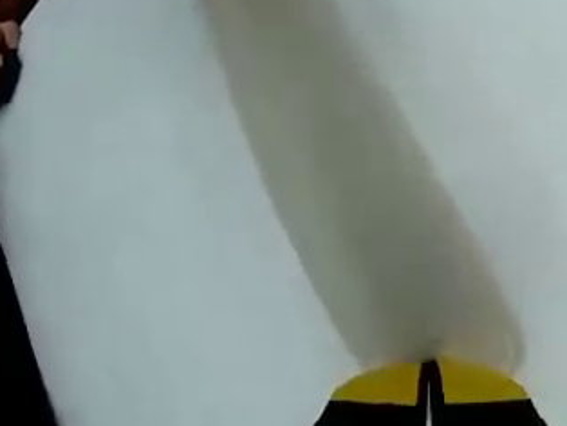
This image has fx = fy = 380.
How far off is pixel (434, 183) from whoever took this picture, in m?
That's 0.142 m.
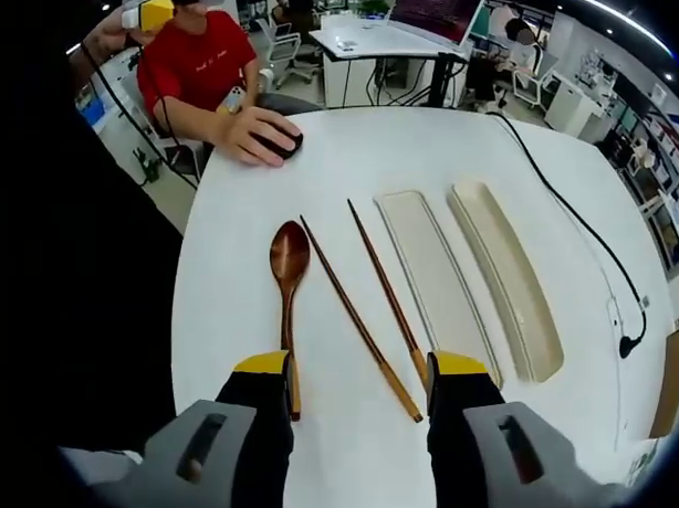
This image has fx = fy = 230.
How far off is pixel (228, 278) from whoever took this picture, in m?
That's 0.225 m.
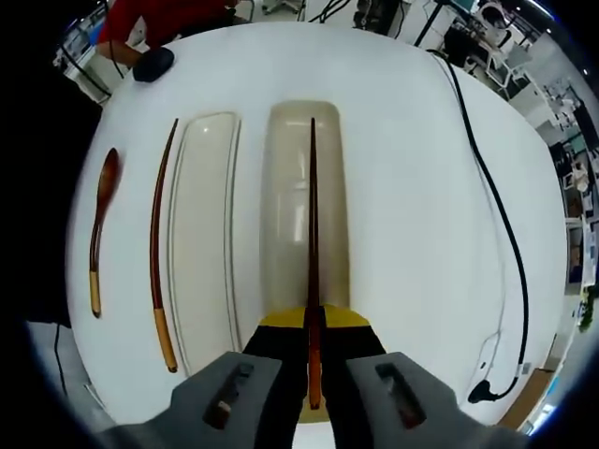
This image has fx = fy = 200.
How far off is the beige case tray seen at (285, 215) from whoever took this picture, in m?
That's 0.130 m.
